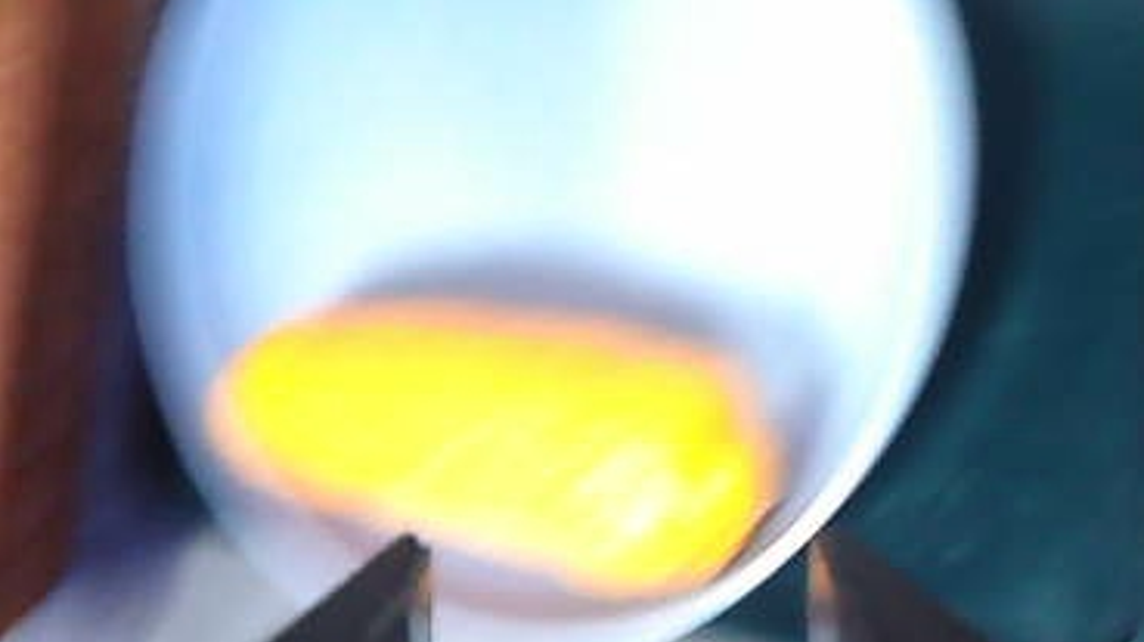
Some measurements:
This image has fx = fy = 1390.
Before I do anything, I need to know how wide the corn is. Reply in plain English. That'd be about 48mm.
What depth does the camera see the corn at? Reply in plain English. Approximately 252mm.
